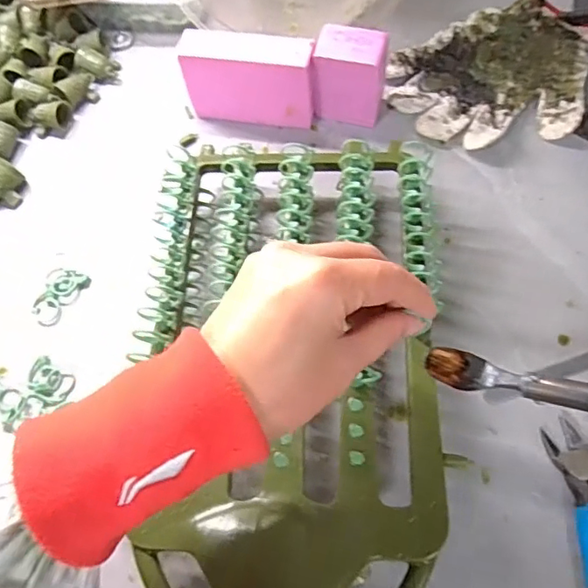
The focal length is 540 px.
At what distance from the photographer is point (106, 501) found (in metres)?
0.209

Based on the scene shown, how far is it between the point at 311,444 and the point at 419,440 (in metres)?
0.077

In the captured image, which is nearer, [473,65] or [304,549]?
[304,549]

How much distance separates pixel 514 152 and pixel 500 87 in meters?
0.067

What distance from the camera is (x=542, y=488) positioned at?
33.1cm

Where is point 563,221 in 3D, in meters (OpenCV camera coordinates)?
(0.210, -0.056, 0.420)

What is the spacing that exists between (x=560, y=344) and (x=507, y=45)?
0.287 m

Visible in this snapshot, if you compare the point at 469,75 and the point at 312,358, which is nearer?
the point at 312,358

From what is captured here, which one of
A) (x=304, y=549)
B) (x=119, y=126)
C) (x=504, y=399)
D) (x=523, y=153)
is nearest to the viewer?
(x=304, y=549)

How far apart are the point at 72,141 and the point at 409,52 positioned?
318 mm

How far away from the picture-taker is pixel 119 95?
50.8 centimetres

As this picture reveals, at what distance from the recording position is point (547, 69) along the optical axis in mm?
476

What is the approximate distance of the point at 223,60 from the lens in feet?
1.413

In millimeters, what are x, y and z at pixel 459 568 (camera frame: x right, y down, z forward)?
(98, 162, 319)

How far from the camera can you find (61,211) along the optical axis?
0.455 metres

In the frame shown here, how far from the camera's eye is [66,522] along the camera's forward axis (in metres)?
0.205

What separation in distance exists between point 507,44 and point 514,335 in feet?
0.931

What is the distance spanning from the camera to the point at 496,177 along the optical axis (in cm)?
44.0

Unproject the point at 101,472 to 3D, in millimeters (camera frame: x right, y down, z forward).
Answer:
(-74, 69, 207)

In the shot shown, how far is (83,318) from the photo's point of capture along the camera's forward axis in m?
0.413

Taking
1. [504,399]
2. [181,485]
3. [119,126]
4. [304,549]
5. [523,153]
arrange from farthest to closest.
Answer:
[119,126] > [523,153] > [504,399] > [304,549] > [181,485]

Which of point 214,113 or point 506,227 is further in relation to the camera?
point 214,113

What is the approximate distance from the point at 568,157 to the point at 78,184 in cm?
41.4
